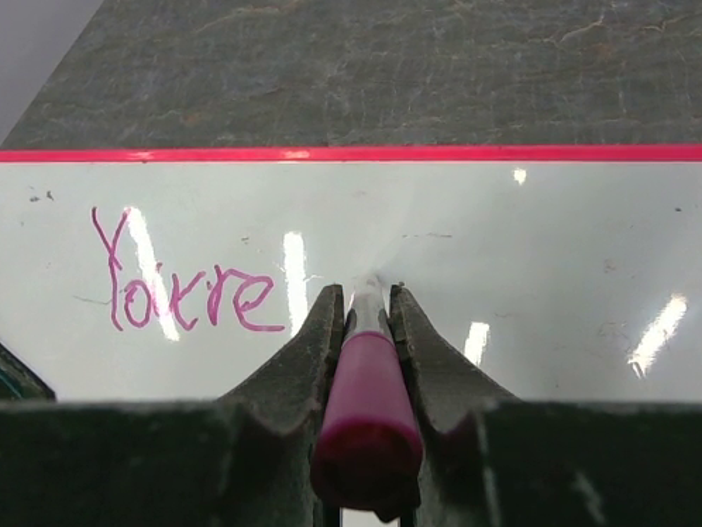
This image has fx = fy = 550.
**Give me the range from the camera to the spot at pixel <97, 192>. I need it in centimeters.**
about 26.6 centimeters

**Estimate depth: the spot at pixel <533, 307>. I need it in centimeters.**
about 20.7 centimeters

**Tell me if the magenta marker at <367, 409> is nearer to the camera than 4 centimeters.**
no

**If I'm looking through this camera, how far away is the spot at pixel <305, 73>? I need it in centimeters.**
about 52.3 centimeters

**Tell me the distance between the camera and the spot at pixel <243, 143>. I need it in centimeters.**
about 51.5 centimeters

